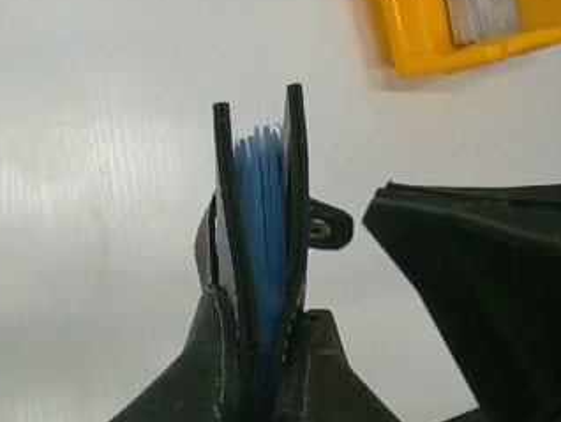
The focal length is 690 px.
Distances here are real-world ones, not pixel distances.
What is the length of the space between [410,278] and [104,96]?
0.25m

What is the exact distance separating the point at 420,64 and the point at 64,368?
31.2 centimetres

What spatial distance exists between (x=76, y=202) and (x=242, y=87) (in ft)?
0.44

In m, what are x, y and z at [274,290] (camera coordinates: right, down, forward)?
(-0.001, 0.014, 0.123)

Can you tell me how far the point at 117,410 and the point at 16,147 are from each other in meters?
0.15

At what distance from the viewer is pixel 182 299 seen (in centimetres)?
40.8

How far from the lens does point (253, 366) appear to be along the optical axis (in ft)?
0.34

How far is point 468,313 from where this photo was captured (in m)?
0.18

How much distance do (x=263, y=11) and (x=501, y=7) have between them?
0.23 metres

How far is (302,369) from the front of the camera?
0.10 meters

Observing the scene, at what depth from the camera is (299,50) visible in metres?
0.48

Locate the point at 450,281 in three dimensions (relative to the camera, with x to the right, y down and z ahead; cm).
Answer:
(4.7, 1.9, 18.7)

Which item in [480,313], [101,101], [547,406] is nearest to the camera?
[547,406]

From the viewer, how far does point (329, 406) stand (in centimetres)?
8.6

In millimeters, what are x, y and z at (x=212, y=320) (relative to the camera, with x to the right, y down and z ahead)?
(-12, 19, 121)

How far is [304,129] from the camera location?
148 millimetres

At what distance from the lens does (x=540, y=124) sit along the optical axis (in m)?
0.65

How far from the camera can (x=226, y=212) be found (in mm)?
127

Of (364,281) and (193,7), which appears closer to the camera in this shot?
(193,7)

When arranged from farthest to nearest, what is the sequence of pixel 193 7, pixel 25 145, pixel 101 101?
pixel 193 7 → pixel 101 101 → pixel 25 145

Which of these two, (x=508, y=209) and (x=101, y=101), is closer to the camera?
(x=508, y=209)

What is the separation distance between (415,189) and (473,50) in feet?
1.07

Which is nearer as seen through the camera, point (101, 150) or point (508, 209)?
point (508, 209)
